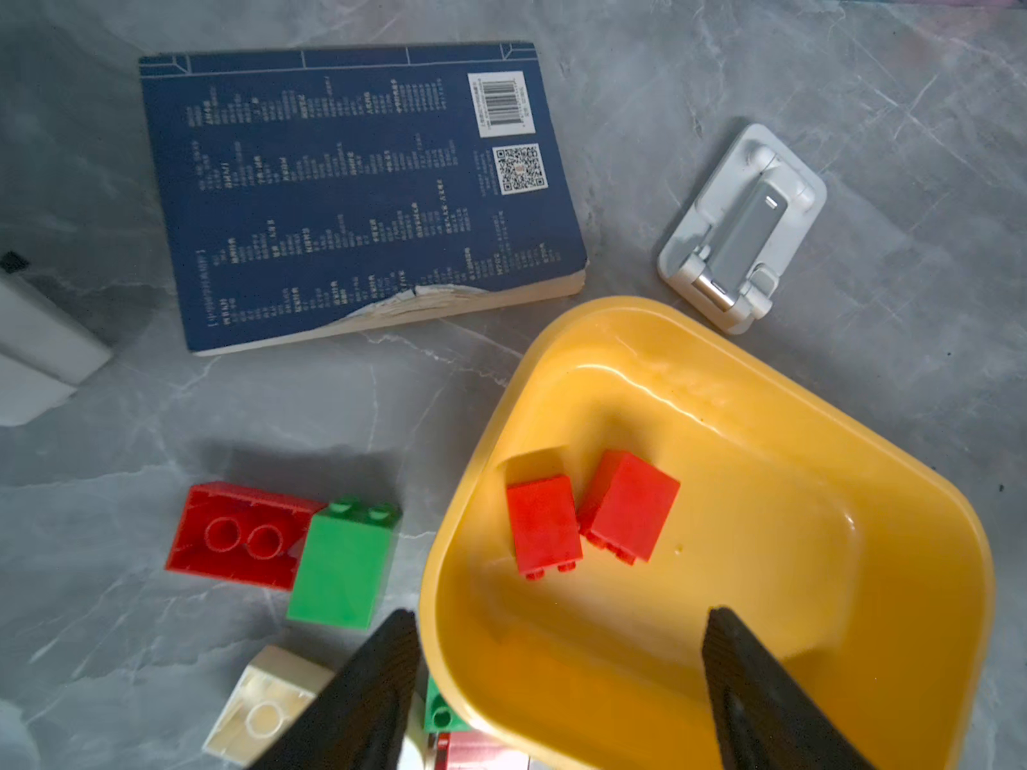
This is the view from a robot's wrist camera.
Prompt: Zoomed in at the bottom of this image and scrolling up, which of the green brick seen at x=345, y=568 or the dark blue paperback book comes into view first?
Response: the green brick

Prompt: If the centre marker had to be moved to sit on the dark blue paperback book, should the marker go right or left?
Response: left

